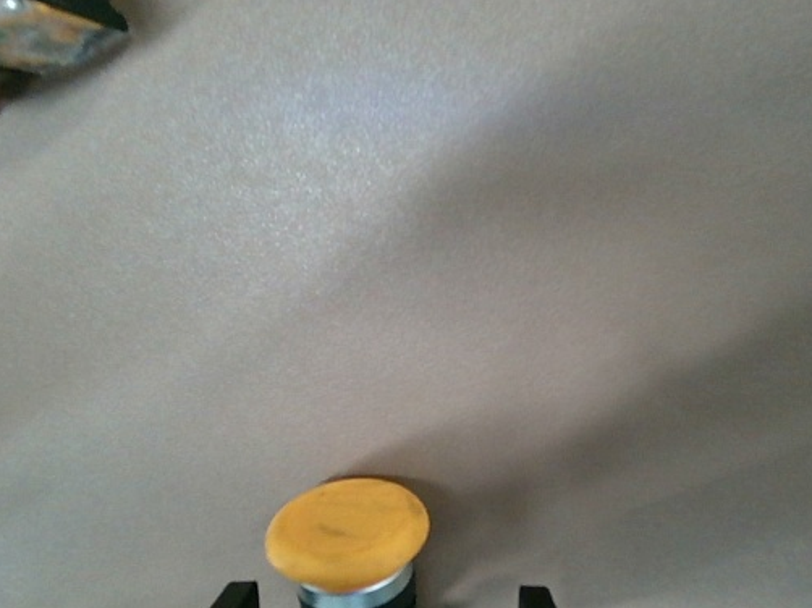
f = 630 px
Would the yellow-orange cap at x=345, y=534 make it through a 6 cm-wide passage? Yes
